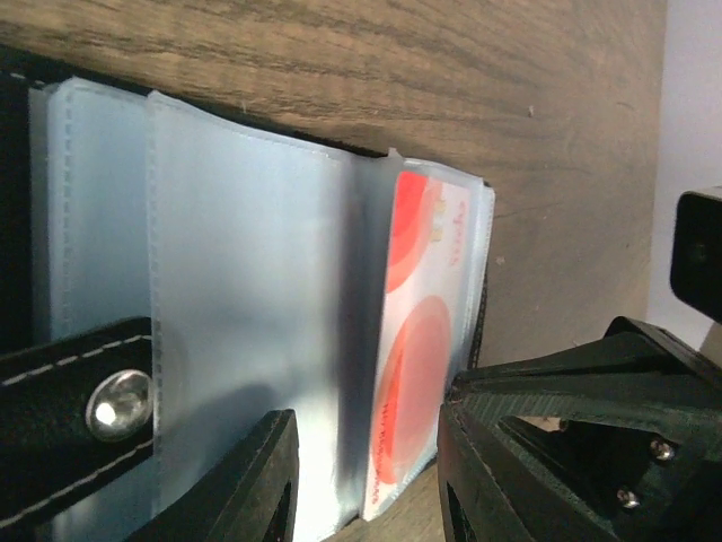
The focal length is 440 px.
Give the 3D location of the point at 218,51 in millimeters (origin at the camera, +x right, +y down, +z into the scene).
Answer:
(-29, -44, 87)

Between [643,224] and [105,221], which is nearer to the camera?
[105,221]

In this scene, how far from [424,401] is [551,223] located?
0.162 m

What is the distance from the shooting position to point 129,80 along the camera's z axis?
7.5 centimetres

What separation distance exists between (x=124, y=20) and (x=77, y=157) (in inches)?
1.16

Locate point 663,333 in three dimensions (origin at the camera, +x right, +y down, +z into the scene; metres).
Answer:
(0.124, 0.024, 0.182)

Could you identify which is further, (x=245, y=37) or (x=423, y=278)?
(x=423, y=278)

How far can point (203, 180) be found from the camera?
0.073 metres

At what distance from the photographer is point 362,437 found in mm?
113

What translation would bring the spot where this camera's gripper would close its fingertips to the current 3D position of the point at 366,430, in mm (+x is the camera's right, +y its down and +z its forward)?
(0, 5, 16)

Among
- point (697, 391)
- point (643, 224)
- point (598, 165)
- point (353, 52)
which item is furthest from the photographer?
point (643, 224)

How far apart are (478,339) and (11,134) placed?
153 mm

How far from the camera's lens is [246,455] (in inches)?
2.77

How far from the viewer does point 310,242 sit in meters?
0.096

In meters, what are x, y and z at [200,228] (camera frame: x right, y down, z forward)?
(-0.027, -0.008, 0.073)

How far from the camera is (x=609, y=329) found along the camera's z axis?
19.2 cm

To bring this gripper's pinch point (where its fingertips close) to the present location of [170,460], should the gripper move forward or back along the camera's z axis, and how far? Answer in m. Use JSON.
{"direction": "back", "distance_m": 0.023}

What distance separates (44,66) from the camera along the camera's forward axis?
63mm

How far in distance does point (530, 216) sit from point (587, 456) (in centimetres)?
11.6

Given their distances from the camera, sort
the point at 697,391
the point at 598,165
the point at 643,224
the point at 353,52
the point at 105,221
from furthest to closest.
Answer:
the point at 643,224, the point at 598,165, the point at 697,391, the point at 353,52, the point at 105,221

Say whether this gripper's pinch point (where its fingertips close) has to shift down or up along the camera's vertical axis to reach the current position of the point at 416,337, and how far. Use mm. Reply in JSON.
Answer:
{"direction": "up", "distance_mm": 18}

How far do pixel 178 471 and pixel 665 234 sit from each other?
66.9 centimetres

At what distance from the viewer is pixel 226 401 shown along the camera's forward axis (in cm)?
8.0

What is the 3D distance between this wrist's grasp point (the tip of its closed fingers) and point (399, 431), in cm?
3.0

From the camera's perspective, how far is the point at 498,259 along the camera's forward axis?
0.198 m

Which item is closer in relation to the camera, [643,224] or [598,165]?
[598,165]
